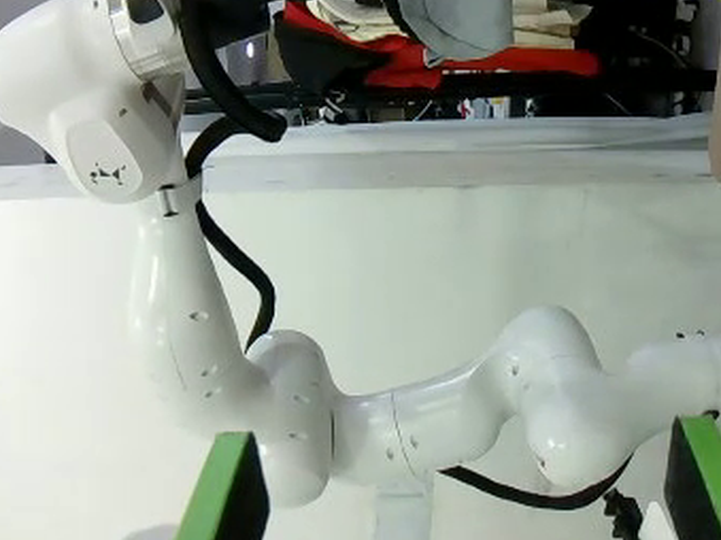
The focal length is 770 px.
The spot at (124, 75): more than 0.2 m from the lens or not?

yes

What's the depth of the spot at (3, 500) in this frame in meters?

The camera is 2.36 m from the spot at (3, 500).

How far from the camera would you say the spot at (596, 245) is in meters?

Looks like 1.90 m.

Which has more distance from the camera: the spot at (577, 122) or the spot at (683, 262)?

The spot at (577, 122) is more distant.

Along the viewing direction, how far away is the spot at (373, 305) in meters?

That's 1.97 m.

The spot at (596, 245) to the spot at (3, 500), how far in meters?

Just about 2.06 m.

Report the depth value at the spot at (611, 309). Report lengths in meters.

Roughly 1.98 m.

